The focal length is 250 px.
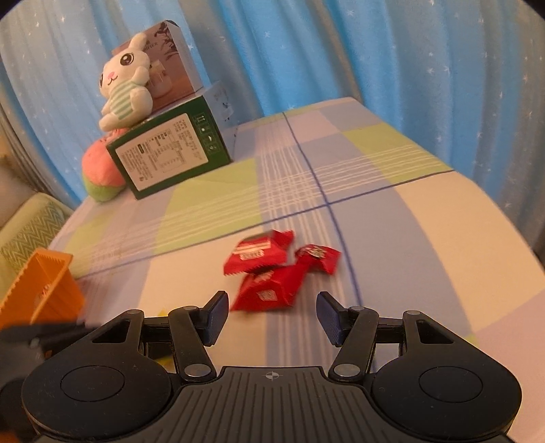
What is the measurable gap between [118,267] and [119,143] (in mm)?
221

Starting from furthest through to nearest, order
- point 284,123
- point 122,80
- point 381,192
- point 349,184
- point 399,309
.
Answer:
point 284,123, point 122,80, point 349,184, point 381,192, point 399,309

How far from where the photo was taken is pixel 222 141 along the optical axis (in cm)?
38.9

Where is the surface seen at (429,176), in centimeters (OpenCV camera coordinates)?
(18.0, -6.8, 24.5)

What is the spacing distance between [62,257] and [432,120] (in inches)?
33.04

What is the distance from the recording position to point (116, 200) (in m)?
0.487

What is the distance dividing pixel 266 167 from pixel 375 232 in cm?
20.1

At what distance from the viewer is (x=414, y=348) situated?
6.1 centimetres

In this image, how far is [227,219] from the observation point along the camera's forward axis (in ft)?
0.983

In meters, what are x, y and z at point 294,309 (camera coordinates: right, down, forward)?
(0.017, 0.057, 0.191)

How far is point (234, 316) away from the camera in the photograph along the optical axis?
0.660 feet

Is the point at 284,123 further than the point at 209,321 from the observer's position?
Yes

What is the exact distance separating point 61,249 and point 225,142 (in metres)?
0.438

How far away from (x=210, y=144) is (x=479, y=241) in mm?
391

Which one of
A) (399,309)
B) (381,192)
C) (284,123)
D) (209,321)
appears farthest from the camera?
(284,123)

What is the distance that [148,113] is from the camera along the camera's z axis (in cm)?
37.7

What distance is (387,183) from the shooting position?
0.850 ft

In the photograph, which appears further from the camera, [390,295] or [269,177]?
[269,177]

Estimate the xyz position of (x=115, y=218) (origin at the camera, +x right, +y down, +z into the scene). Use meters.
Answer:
(-0.297, -0.031, 0.418)

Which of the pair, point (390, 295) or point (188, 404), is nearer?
point (188, 404)

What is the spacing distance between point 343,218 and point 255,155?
0.225m

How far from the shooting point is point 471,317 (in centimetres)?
13.2

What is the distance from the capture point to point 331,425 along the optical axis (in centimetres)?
3.9
